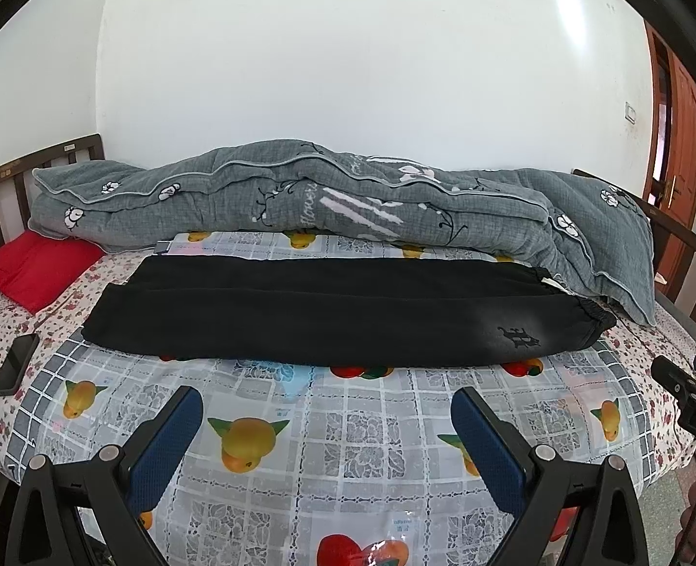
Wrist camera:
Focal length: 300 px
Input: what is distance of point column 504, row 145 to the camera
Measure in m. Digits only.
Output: 0.802
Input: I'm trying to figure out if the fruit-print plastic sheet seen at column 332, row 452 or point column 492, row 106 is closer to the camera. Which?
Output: fruit-print plastic sheet seen at column 332, row 452
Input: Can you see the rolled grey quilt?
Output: yes
